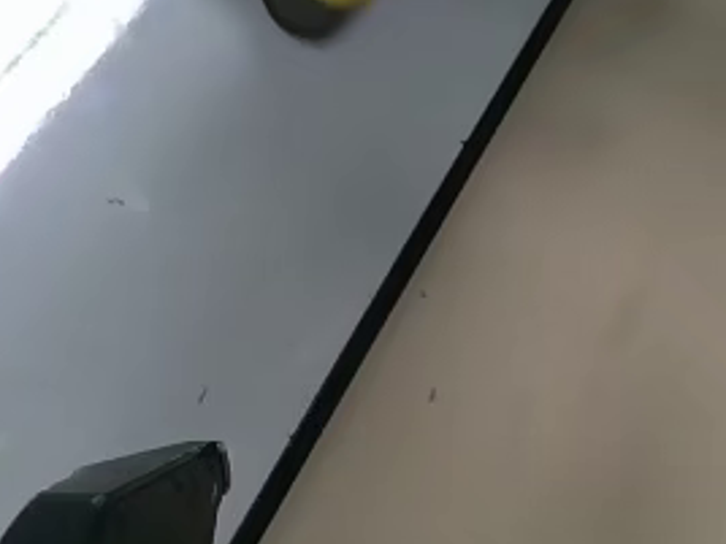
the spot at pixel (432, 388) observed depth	8.2 inches
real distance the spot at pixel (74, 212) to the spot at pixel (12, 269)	0.6 inches
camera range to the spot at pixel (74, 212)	7.4 inches
